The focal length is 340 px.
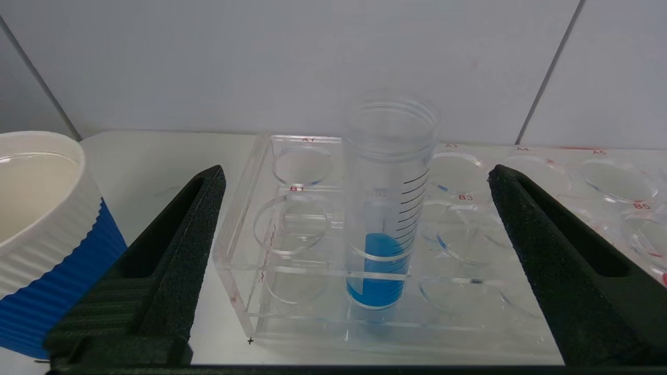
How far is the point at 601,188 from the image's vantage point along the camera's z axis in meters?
0.256

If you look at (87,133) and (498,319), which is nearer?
(498,319)

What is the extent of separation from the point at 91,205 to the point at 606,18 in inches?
12.15

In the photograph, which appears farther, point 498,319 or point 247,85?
point 247,85

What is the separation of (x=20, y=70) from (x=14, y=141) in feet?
0.619

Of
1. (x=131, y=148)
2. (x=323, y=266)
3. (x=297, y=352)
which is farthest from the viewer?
(x=131, y=148)

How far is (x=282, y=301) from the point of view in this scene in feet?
0.632

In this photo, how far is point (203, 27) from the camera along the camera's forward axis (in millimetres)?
237

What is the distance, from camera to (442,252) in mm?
205

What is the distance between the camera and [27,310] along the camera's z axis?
13.5 cm

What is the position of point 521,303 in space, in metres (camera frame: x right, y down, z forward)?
(0.106, 0.065, 0.184)

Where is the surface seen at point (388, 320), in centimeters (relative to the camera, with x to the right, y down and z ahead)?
(3.3, 7.5, 18.7)

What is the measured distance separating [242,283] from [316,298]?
45mm

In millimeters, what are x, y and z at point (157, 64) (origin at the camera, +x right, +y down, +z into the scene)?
(-136, -95, 263)

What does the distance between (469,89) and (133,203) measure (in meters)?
0.269

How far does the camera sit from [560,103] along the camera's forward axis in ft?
0.831

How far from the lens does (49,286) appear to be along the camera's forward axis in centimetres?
13.8

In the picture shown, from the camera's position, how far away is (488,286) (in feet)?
0.620

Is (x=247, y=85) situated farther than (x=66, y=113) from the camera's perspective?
No

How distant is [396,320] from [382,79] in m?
0.169

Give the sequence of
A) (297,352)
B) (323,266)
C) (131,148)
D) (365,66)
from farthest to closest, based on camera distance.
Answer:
(131,148), (365,66), (323,266), (297,352)

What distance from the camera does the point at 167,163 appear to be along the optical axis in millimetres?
288

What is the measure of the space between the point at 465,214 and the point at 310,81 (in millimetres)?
148
